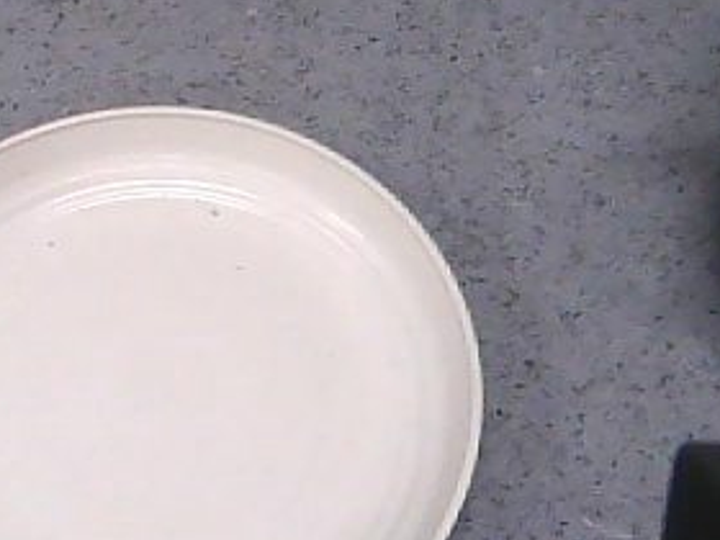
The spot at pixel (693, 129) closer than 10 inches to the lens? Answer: no
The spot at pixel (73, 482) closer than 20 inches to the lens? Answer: yes
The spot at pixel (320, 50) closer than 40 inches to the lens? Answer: yes
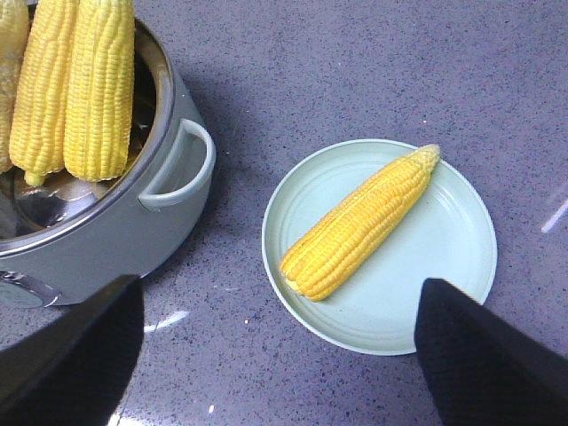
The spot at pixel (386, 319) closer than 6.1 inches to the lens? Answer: no
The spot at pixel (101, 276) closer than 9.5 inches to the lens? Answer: no
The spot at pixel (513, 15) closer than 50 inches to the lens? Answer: yes
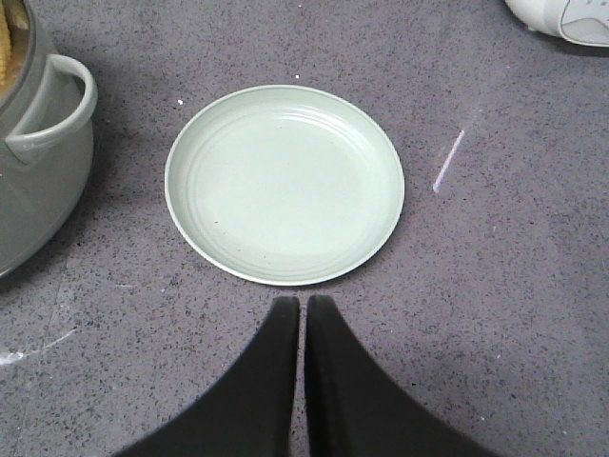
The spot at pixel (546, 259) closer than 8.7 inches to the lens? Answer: no
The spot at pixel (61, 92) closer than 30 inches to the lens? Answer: yes
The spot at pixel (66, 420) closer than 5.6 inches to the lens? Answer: no
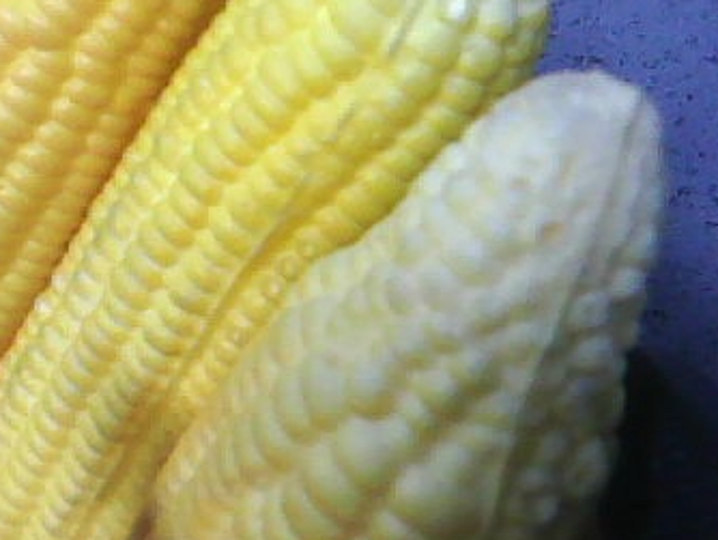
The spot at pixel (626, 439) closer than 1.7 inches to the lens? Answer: no
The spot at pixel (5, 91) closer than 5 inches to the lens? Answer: no
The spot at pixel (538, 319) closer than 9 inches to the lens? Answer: yes
